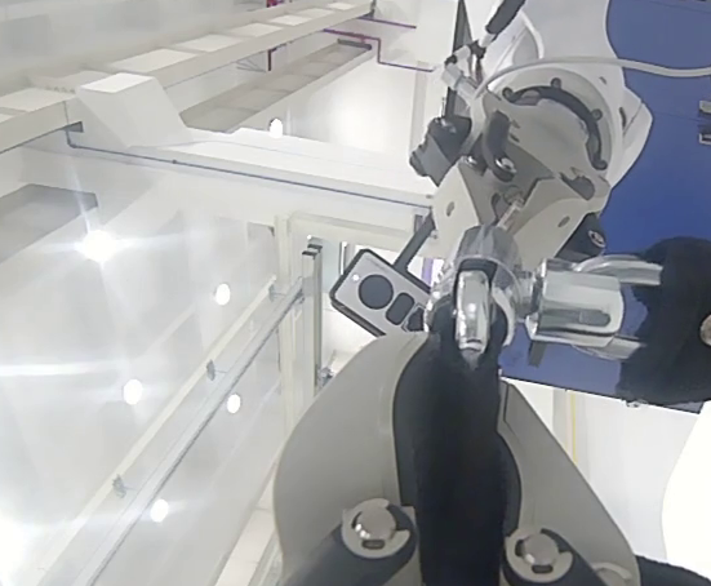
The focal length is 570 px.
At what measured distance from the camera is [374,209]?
12.749ft

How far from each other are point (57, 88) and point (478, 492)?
4.067 metres

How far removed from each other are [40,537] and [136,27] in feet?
10.606

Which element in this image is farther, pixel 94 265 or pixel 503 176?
pixel 94 265

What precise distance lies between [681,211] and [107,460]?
3.919 meters

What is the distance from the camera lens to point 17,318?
3.412 metres

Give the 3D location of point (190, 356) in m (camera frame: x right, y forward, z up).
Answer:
(-1.191, 4.625, -0.546)

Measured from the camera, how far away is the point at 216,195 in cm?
394.3

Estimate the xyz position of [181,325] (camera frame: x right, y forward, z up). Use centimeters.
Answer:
(-120.4, 449.0, -30.4)

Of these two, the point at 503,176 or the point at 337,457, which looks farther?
the point at 503,176

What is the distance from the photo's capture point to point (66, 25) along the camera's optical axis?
3.856 meters

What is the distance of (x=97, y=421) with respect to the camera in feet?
12.803

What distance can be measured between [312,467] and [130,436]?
4.444 m

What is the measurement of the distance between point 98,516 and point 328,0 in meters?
5.108

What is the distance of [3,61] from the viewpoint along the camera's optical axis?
3549mm

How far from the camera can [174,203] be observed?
13.133 feet

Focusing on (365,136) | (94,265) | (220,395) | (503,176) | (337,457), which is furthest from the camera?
(365,136)

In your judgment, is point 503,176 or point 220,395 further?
point 220,395

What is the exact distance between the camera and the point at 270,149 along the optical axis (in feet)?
13.075

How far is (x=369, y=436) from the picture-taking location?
0.103 m

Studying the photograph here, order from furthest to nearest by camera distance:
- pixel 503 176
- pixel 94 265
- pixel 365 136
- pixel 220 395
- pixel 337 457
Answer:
pixel 365 136 → pixel 220 395 → pixel 94 265 → pixel 503 176 → pixel 337 457

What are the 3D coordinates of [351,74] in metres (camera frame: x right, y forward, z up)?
(0.057, 5.928, 1.957)

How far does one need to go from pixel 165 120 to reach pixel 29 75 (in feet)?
2.170
